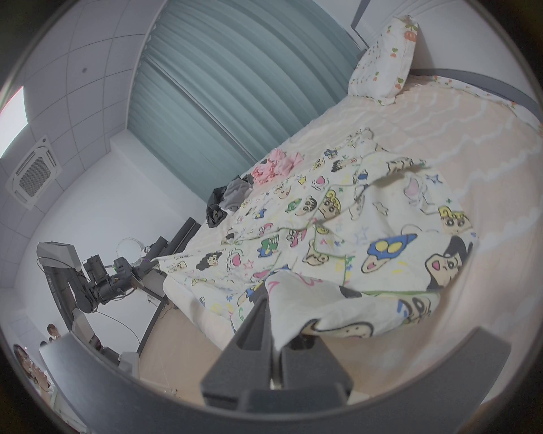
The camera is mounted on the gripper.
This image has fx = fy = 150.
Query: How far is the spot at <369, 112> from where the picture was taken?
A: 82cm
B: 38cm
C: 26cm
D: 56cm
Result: B
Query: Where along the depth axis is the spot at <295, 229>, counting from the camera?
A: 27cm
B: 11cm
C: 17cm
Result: A
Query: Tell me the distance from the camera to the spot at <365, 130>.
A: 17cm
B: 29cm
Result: B
